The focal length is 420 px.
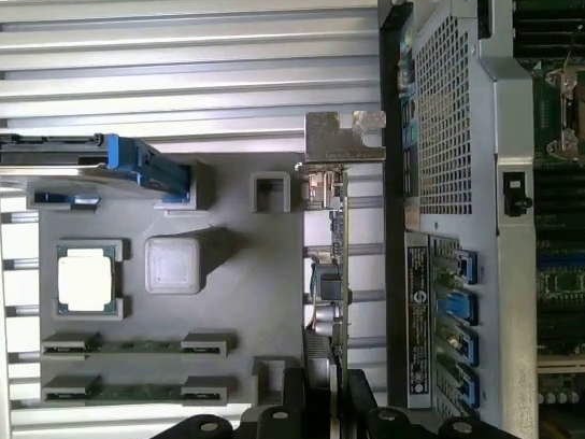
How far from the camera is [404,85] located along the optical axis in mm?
320

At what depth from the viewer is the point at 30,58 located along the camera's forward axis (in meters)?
0.354

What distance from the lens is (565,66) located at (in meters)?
0.333

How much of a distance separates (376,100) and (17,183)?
10.65 inches

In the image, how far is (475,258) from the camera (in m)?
0.206

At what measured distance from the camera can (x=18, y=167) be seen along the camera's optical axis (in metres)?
0.199

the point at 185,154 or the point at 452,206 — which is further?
the point at 185,154

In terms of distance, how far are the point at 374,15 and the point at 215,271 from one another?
0.254 metres

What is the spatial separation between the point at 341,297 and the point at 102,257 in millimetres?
261

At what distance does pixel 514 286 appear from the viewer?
18.4 centimetres

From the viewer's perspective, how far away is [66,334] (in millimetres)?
342

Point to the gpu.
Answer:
(331, 268)

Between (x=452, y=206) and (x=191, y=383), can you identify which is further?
(x=191, y=383)

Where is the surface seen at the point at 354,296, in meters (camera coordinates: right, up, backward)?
(0.052, -0.065, -0.360)

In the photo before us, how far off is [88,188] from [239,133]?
133 millimetres

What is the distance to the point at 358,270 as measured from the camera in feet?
1.179

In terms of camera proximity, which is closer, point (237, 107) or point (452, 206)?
point (452, 206)

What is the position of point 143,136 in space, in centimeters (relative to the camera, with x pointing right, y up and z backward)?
(-12.6, 7.1, -35.7)
